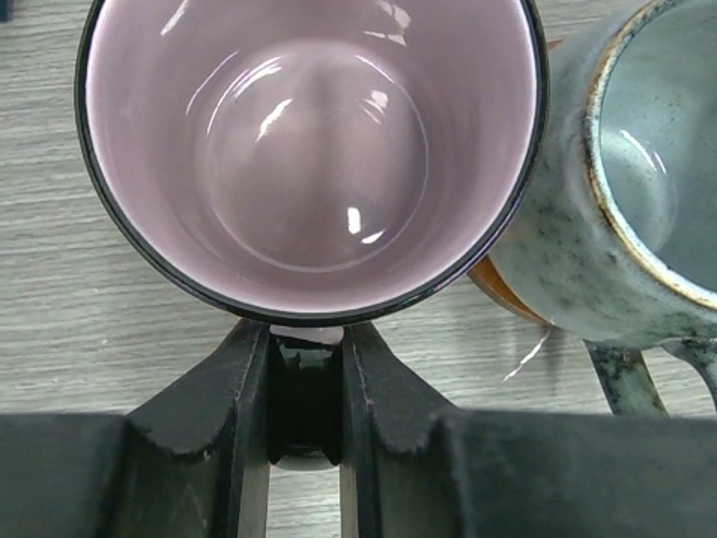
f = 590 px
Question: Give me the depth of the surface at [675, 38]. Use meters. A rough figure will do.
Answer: 0.17 meters

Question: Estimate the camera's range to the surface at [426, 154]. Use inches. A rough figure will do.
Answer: 6 inches

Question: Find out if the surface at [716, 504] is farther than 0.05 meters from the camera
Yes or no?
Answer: no

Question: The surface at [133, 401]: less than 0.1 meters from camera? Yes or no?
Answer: no

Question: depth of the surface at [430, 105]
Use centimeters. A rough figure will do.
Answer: 14 centimeters

